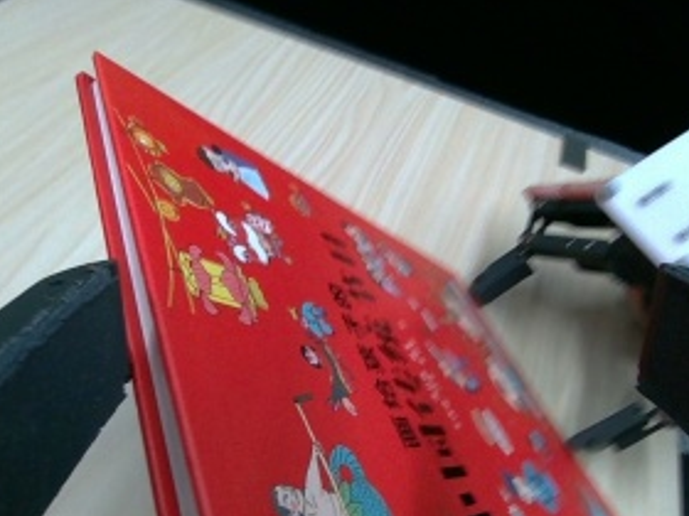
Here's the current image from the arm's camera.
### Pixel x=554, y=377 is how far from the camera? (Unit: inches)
12.0

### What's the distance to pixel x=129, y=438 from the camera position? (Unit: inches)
9.6

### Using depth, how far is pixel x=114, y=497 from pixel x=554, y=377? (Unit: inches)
9.1

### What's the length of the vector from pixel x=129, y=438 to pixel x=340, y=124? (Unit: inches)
11.0

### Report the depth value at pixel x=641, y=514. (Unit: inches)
10.3

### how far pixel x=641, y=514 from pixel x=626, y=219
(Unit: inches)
5.7

